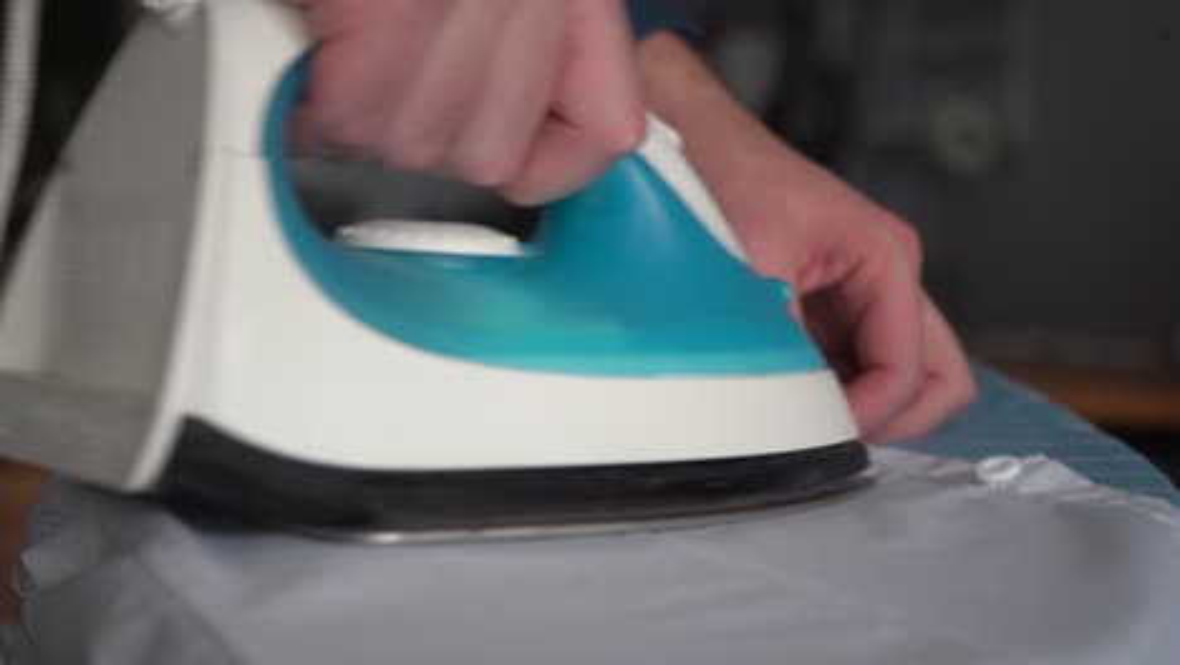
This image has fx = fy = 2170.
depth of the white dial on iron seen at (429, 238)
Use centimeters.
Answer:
Around 70.4cm.
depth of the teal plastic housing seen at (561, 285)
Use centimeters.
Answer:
Around 70.2cm.
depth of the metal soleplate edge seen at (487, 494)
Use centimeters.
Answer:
Around 63.1cm.
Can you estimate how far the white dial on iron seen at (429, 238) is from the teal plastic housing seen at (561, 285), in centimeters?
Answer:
Roughly 4.5cm.
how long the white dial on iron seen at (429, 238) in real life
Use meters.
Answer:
0.061m, roughly.
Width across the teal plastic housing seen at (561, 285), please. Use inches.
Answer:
Somewhere near 2.8in.
